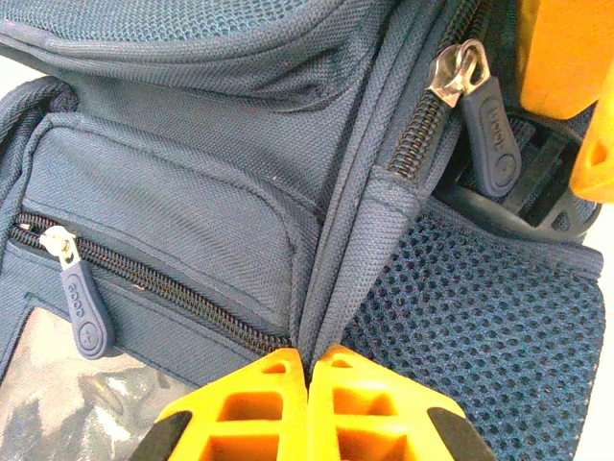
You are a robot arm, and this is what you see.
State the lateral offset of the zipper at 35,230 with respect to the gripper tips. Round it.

My estimate is 10 centimeters left.

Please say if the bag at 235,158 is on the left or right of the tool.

Should be left.

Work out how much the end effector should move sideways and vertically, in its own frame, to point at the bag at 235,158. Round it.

Move 2 centimeters left and 4 centimeters up.

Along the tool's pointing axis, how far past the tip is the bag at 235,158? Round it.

4 centimeters more.

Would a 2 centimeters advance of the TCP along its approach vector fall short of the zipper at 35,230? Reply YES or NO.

YES.

